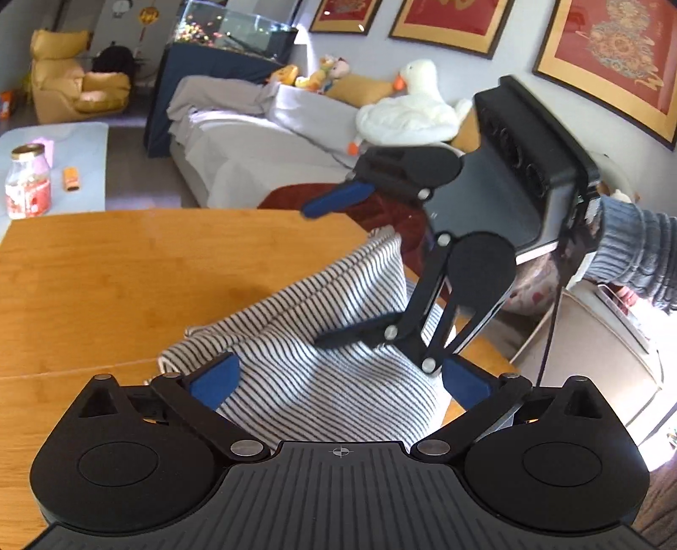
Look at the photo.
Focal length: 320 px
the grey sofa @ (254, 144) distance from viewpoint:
122.0 cm
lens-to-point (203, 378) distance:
10.7 cm
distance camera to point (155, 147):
190.8 cm
